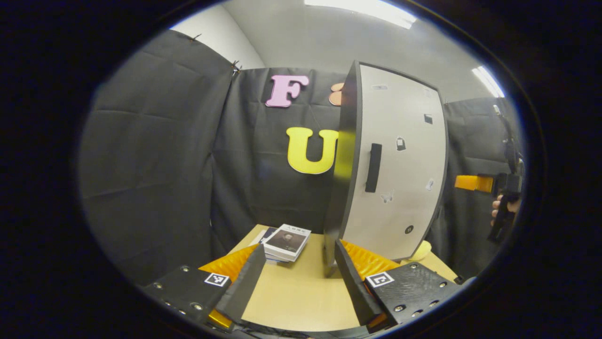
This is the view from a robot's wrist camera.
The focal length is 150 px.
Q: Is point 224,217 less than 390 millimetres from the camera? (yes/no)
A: no
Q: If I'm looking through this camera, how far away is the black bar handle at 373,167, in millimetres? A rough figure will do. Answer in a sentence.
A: The distance between the lens and the black bar handle at 373,167 is 371 millimetres.
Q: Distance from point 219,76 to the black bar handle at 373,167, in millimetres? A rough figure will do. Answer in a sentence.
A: The straight-line distance between the black bar handle at 373,167 and point 219,76 is 1269 millimetres.
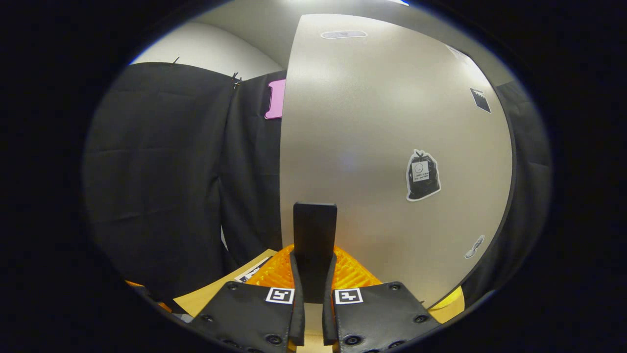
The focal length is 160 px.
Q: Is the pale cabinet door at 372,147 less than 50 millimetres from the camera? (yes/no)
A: no
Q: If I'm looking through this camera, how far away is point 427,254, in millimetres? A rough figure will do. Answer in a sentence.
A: The distance between the lens and point 427,254 is 129 millimetres.
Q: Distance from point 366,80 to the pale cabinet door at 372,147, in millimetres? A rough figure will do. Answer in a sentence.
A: The straight-line distance between the pale cabinet door at 372,147 and point 366,80 is 79 millimetres.
